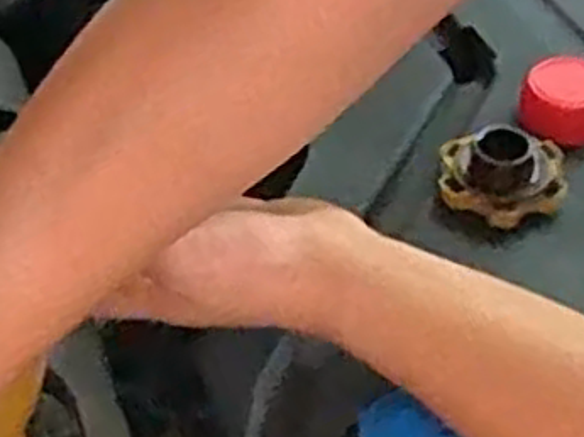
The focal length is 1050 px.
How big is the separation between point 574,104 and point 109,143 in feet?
1.026

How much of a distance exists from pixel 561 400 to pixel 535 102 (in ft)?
0.739

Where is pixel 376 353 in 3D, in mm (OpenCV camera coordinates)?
(33, 52, 414)

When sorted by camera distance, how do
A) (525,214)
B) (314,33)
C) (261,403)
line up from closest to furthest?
(314,33) < (261,403) < (525,214)

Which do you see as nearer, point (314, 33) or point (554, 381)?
point (314, 33)

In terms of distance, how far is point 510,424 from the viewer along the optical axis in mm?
376

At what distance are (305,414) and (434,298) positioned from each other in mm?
83

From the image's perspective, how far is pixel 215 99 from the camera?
0.307 m

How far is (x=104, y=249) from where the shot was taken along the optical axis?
0.340 m

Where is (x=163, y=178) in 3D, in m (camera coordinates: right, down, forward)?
(-0.040, -0.012, 0.326)

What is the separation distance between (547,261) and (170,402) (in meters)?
0.212

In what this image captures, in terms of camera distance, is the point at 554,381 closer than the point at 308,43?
No

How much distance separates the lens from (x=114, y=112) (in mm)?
316

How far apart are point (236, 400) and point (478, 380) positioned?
21.2 cm

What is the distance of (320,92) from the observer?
0.317 metres

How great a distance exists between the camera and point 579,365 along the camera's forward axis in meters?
0.380

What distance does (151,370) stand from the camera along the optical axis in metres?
0.579

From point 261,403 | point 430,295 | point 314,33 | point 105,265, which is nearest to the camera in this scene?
point 314,33

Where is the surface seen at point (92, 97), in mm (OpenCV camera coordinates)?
(-62, -37, 320)

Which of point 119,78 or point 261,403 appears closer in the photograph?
point 119,78

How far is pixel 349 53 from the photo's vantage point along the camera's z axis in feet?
1.018

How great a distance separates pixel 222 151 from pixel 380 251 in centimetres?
13.1

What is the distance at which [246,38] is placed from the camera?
0.980ft
